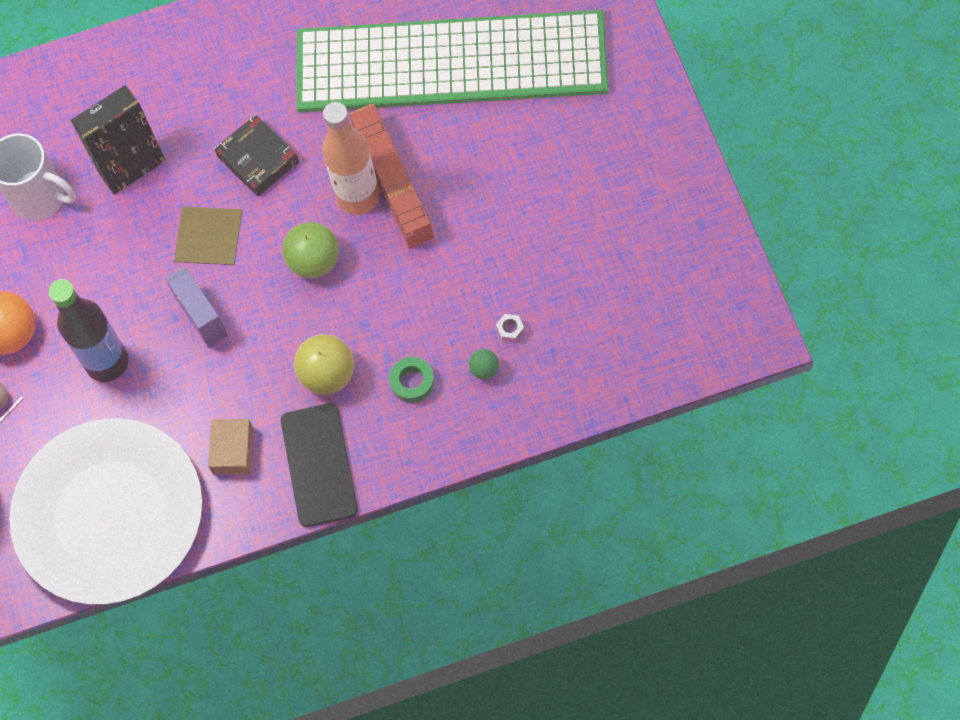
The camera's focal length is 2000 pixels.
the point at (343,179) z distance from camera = 8.6 feet.
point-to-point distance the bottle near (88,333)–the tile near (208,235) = 0.9 feet.
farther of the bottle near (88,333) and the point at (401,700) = The bottle near (88,333).
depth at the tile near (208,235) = 9.0 feet.
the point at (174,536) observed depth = 8.4 feet.
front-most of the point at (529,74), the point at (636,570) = The point at (529,74).
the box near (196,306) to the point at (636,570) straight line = 3.8 feet.
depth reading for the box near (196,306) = 8.6 feet.
